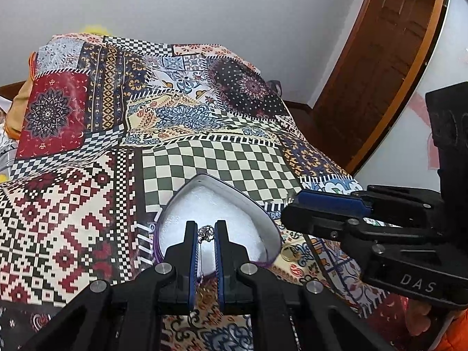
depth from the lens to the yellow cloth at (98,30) 91.5 cm.
